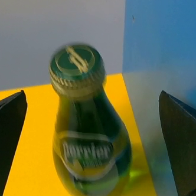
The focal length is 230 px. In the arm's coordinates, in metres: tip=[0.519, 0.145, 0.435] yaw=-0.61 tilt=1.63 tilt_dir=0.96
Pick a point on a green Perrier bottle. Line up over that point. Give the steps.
Green Perrier bottle: at (90, 144)
Spot straight below the gripper: (91, 98)
Offset right in the picture ~ -0.002 m
Offset up in the picture ~ -0.026 m
Picture right, in the arm's axes = (cos(yaw), sin(yaw)) = (cos(-0.61), sin(-0.61)) = (0.820, -0.573)
Picture up, in the arm's axes = (-sin(yaw), cos(yaw)) = (0.573, 0.820)
Move = offset right * picture right + offset up * picture up = -0.002 * (0.820, -0.573) + (-0.026) * (0.573, 0.820) = (-0.017, -0.020) m
Target = tip + move = (0.519, 0.145) + (-0.017, -0.020) = (0.502, 0.125) m
Distance to move = sqrt((-0.017)**2 + (-0.020)**2) = 0.026 m
Lined up before the move (within 0.02 m)? 0.026 >= 0.02, so no
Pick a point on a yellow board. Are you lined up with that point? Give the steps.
Yellow board: at (31, 166)
Spot straight below the gripper: (91, 98)
Offset right in the picture ~ -0.083 m
Offset up in the picture ~ 0.010 m, after correcting for the viewing angle (in raw pixels, the point is below the landing spot)
Picture right, in the arm's axes = (cos(yaw), sin(yaw)) = (cos(-0.61), sin(-0.61)) = (0.820, -0.573)
Picture up, in the arm's axes = (-sin(yaw), cos(yaw)) = (0.573, 0.820)
Move = offset right * picture right + offset up * picture up = -0.083 * (0.820, -0.573) + 0.010 * (0.573, 0.820) = (-0.062, 0.056) m
Target = tip + move = (0.519, 0.145) + (-0.062, 0.056) = (0.457, 0.201) m
Distance to move = sqrt((-0.062)**2 + 0.056**2) = 0.084 m
Lined up (within 0.02 m)? 0.084 >= 0.02, so no
